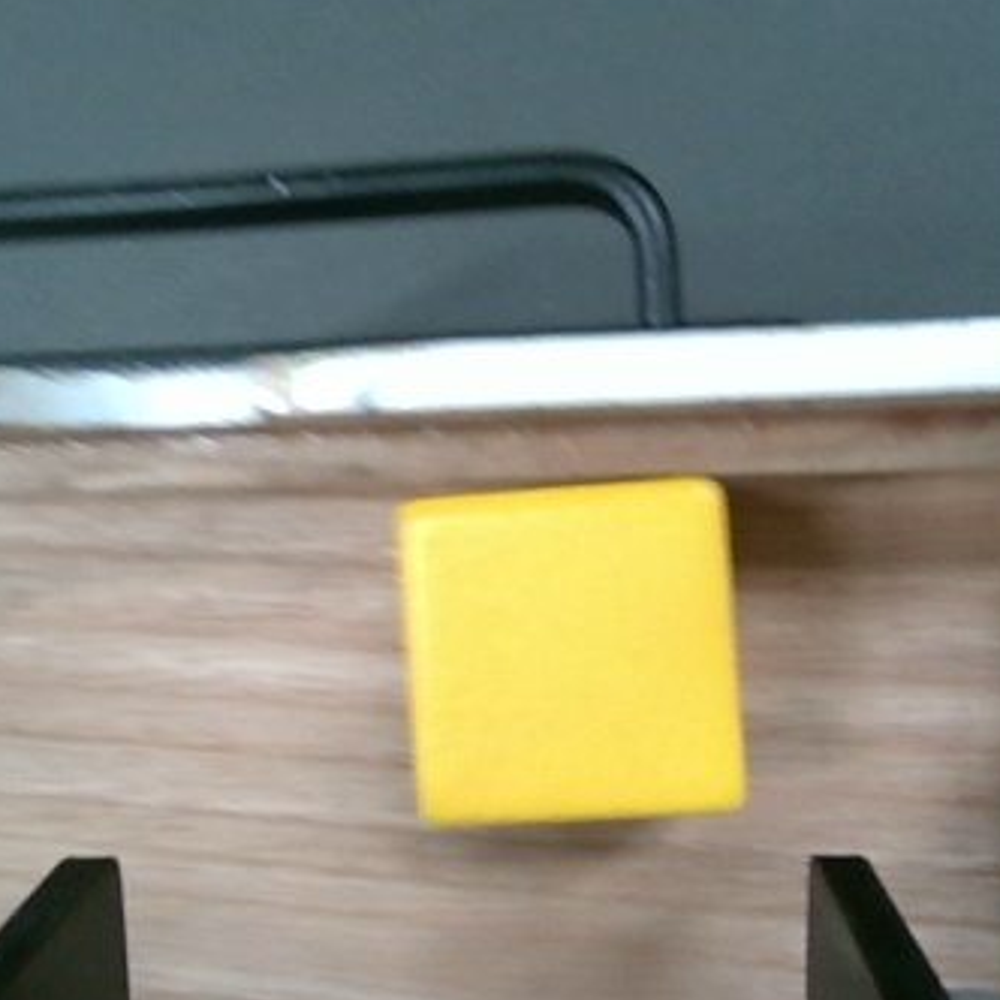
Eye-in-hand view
The span of the block seen at (567, 609) from edge to edge is 5.0 cm.
The camera's distance to the block seen at (567, 609) comes out to 17.9 cm.
